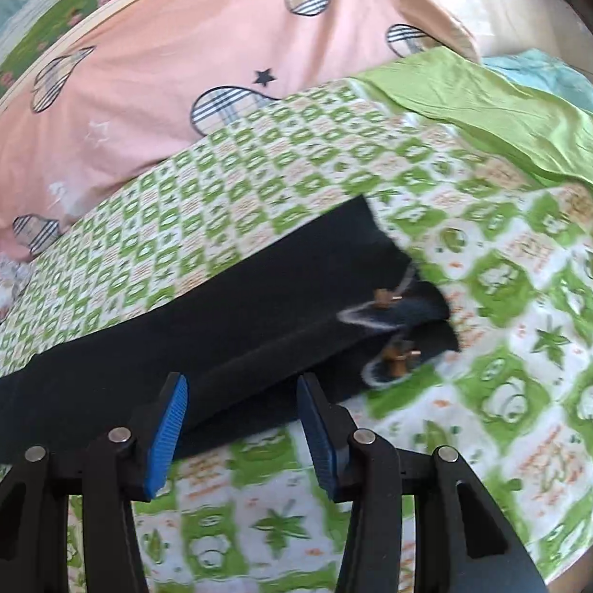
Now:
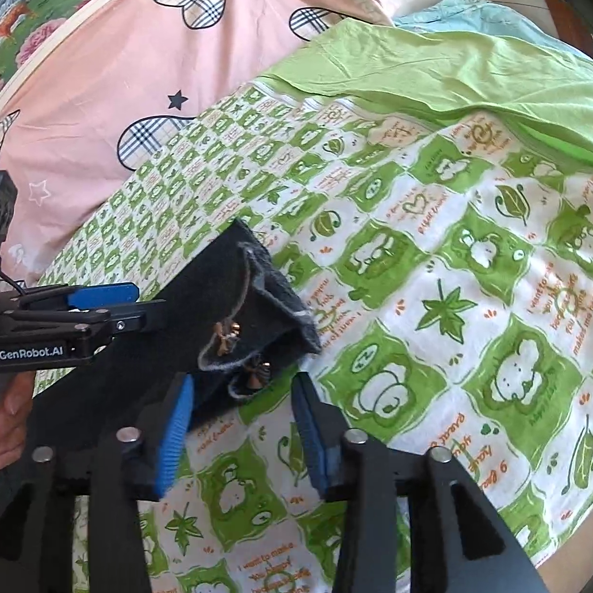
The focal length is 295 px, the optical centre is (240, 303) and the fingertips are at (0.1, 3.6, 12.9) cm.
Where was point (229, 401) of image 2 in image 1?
[357, 386]
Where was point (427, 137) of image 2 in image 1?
[538, 191]
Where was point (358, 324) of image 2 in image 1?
[487, 338]
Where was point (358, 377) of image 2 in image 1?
[487, 385]
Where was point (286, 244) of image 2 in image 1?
[409, 248]
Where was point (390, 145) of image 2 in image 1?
[495, 184]
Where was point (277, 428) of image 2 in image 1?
[412, 425]
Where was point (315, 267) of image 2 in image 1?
[444, 278]
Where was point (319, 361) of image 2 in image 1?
[455, 366]
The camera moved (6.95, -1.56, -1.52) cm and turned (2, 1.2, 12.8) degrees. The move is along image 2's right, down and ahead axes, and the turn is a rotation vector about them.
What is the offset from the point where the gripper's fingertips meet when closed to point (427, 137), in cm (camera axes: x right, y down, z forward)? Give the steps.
Match in image 1: (538, 191)
Lens distortion: too large to triangulate
Depth ≈ 13.8 cm
Right of the camera ≈ 12.0 cm
Down from the camera ≈ -10.6 cm
Offset = (right, down, depth) - fingertips = (12.0, -10.6, 13.8) - (0.1, 3.6, 12.9) = (11.9, -14.2, 0.9) cm
If I closed now, would that point be between the fingertips? no
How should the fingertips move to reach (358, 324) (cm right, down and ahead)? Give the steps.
Match in image 1: (487, 338)
Lens distortion: too large to triangulate
Depth ≈ 12.5 cm
Right of the camera ≈ 5.3 cm
Down from the camera ≈ 1.0 cm
Offset = (right, down, depth) - fingertips = (5.3, 1.0, 12.5) - (0.1, 3.6, 12.9) = (5.2, -2.6, -0.4) cm
If I closed now, would that point be between the fingertips? no
